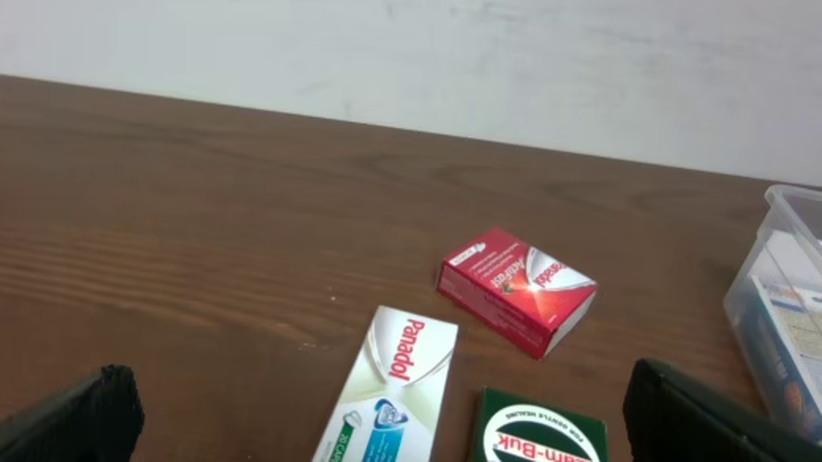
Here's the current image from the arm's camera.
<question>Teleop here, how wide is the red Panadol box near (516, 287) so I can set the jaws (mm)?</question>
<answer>Approx. 88 millimetres.</answer>
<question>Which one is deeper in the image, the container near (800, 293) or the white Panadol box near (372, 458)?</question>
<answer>The container.</answer>
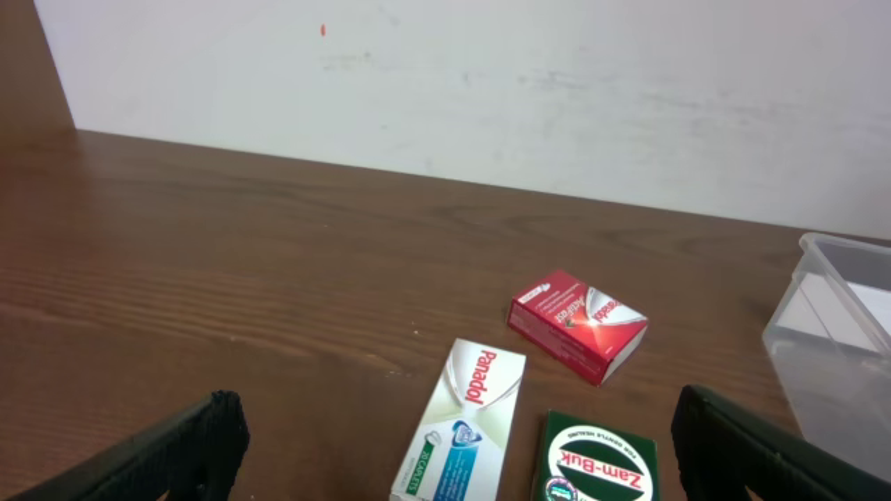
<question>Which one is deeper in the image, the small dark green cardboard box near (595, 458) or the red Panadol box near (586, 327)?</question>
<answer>The red Panadol box.</answer>
